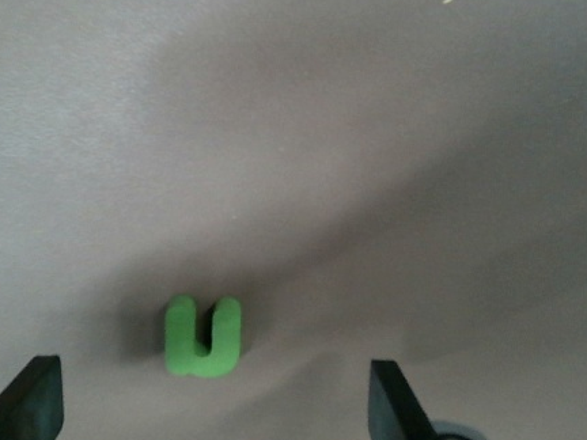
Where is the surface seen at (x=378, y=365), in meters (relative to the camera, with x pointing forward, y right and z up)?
(0.145, 0.022, -0.039)

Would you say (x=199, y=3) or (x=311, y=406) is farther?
(x=311, y=406)

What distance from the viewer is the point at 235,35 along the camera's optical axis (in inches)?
5.82

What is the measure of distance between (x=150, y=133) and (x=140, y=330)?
0.214 feet

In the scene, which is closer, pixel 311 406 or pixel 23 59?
pixel 23 59

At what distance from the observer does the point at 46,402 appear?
13.9cm

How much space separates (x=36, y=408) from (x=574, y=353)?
164mm

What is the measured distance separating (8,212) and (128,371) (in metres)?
0.07

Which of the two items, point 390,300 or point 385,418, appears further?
point 390,300

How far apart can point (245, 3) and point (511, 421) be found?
16.1 cm

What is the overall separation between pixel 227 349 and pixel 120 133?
0.07 metres

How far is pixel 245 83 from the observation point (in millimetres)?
152

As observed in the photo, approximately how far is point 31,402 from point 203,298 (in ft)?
0.19

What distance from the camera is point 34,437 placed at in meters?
0.13

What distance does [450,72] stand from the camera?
0.503ft

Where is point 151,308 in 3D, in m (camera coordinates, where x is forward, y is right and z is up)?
(0.171, -0.046, -0.029)

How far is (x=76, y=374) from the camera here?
0.18 metres

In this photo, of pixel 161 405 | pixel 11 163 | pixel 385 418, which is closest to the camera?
pixel 385 418

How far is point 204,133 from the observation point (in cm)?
15.5

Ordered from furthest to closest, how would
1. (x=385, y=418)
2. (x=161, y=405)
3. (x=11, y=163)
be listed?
(x=161, y=405) > (x=11, y=163) > (x=385, y=418)

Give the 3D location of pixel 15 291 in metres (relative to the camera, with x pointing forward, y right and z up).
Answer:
(0.167, -0.091, -0.023)

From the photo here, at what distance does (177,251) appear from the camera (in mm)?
166

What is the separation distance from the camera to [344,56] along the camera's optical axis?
0.15 m
